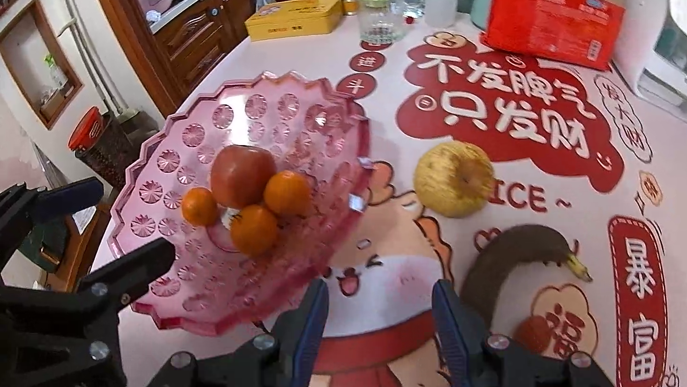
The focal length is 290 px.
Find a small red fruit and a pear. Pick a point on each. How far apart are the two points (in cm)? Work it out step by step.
Small red fruit: pixel (533, 333), depth ~ 18.5 cm
Pear: pixel (453, 179), depth ~ 22.4 cm
Difference across the image ~ 13.2 cm
Depth difference = 22.4 - 18.5 = 3.9 cm
Total distance = sqrt(difference across the image**2 + depth difference**2) = sqrt(13.2**2 + 3.9**2) = 13.8 cm
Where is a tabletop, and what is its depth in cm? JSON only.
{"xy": [576, 240], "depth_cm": 24.6}
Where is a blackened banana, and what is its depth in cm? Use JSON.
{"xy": [509, 264], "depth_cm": 21.4}
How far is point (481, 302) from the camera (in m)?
0.203
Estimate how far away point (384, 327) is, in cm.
22.0
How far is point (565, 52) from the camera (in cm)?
38.8
